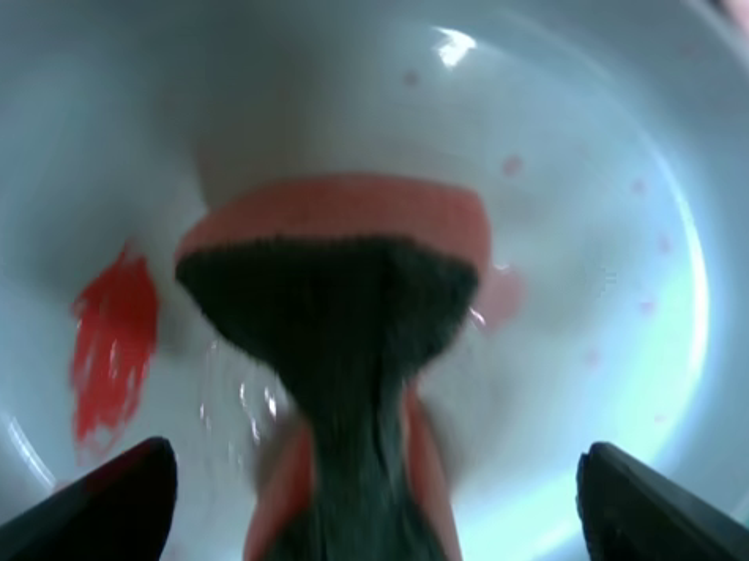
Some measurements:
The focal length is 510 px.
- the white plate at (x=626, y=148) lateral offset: right: 5 centimeters
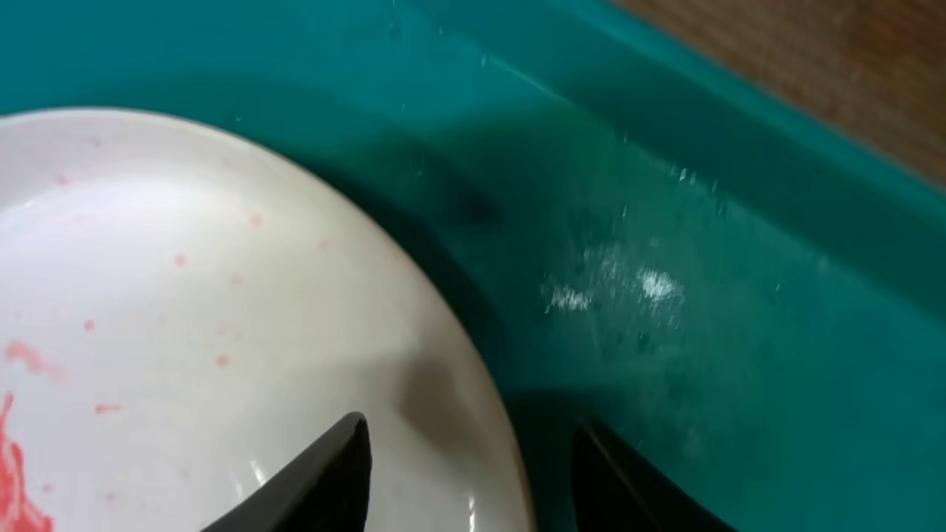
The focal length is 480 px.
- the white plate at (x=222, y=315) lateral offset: left: 6 centimeters
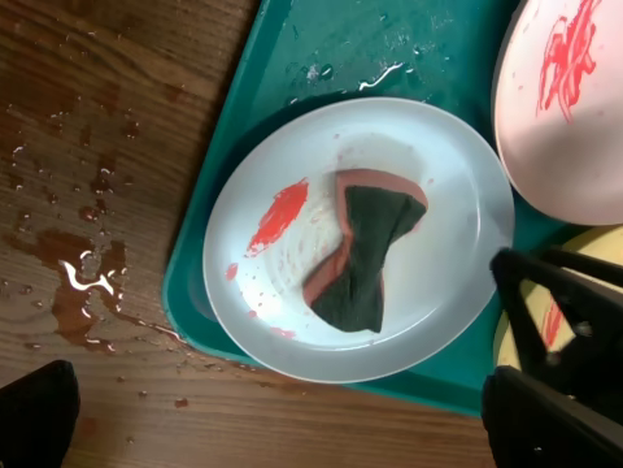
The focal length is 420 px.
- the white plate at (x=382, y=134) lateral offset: right: 6 centimeters
